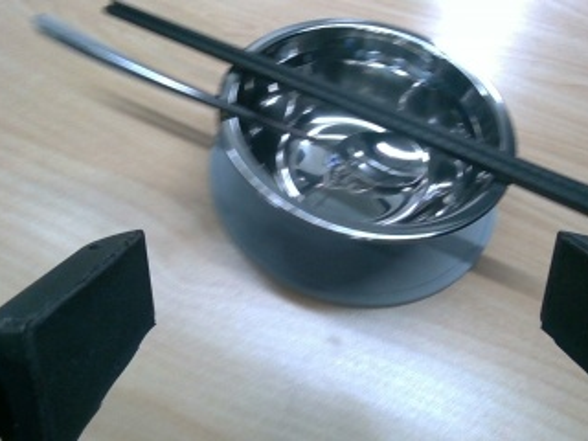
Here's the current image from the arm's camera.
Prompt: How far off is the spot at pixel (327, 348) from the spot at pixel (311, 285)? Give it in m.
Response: about 0.029 meters

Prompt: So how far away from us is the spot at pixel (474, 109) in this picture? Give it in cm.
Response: about 19.7 centimeters

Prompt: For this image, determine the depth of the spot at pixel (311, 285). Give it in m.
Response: about 0.185 meters

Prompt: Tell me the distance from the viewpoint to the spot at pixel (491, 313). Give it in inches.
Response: about 7.4 inches

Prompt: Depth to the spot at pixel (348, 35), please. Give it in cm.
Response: about 21.6 centimeters

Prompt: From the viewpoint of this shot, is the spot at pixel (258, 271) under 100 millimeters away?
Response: no

